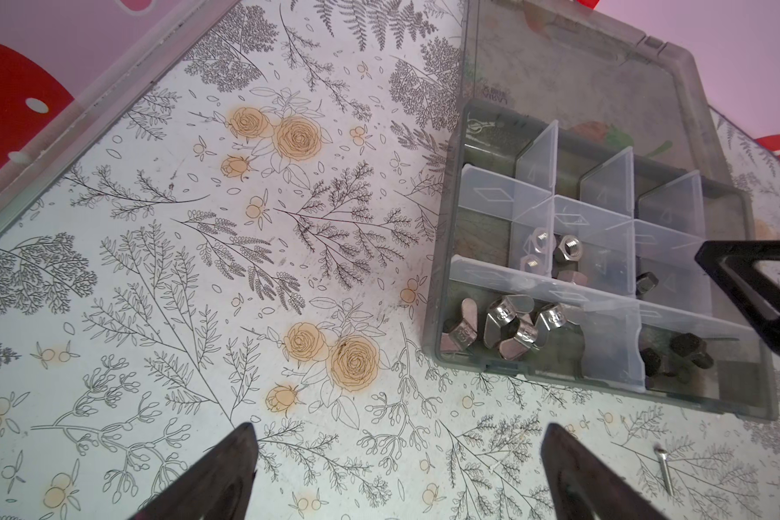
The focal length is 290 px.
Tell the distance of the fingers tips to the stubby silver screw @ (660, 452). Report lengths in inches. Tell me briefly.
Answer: The fingertips are 11.7 inches from the stubby silver screw @ (660, 452).
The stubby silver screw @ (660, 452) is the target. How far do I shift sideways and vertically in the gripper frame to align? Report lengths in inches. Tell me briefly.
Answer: Move 8.9 inches to the right and 6.4 inches down.
